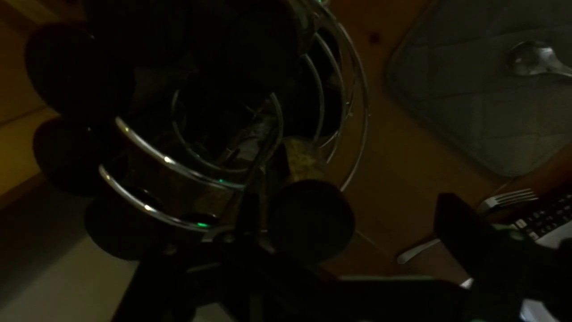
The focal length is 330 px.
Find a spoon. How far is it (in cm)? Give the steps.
Pixel: (533, 59)
Opposite edges: (539, 74), (540, 41)
Apparent size = √((540 − 539)² + (74 − 41)²) = 33 px
Physical size ≈ 2.9 cm
Distance = focal length × physical size ÷ apparent size = 330 × 2.9 ÷ 33 = 29.0 cm
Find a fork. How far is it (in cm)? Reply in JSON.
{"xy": [521, 196], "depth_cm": 38.1}
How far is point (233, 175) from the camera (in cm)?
22.0
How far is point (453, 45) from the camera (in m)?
0.321
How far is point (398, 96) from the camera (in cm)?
35.2
